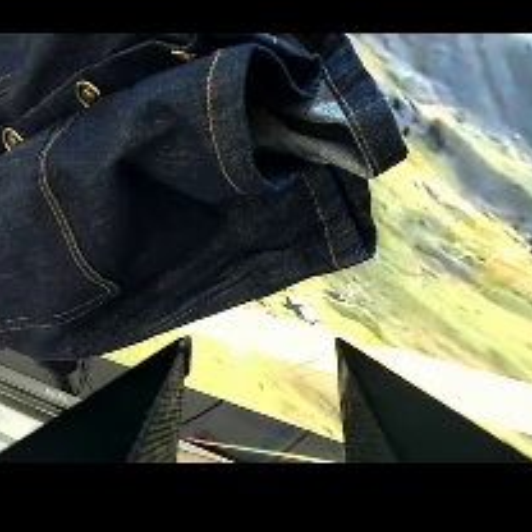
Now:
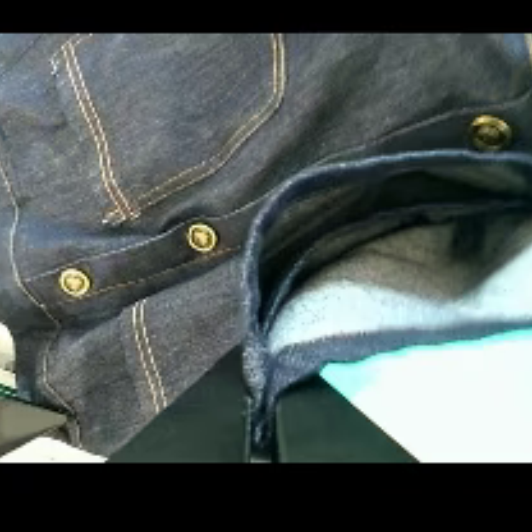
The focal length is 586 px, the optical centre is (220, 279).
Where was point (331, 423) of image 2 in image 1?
on the gripper
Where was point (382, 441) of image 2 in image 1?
on the gripper
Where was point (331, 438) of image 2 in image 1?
on the gripper
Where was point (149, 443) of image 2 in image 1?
on the gripper
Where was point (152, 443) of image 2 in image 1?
on the gripper
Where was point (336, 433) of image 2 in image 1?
on the gripper
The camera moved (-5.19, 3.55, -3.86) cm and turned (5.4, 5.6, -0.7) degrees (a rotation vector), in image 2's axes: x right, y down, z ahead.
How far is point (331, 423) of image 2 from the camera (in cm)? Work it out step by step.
Match in image 1: it moves with the camera, so can't triangulate
Estimated depth: about 11.9 cm
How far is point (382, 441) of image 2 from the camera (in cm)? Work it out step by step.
Match in image 1: it moves with the camera, so can't triangulate
Estimated depth: about 11.1 cm
